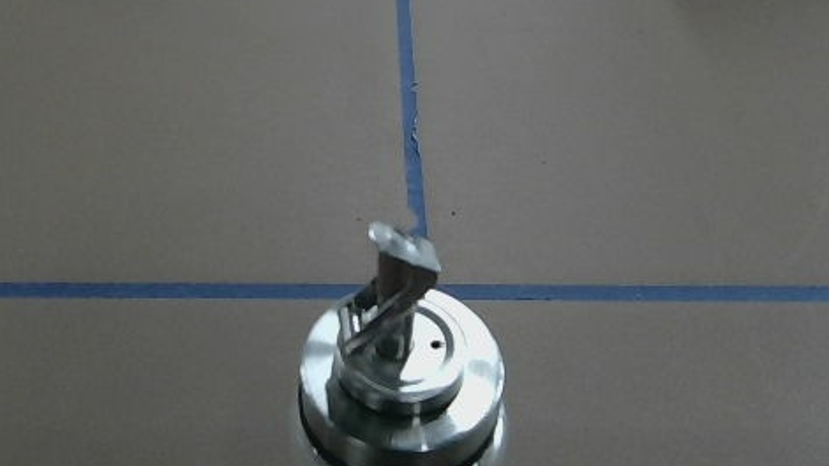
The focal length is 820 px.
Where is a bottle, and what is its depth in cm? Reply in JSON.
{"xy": [399, 401], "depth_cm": 19.0}
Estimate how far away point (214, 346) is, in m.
0.404
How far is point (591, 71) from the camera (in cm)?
56.4
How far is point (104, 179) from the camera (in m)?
0.483
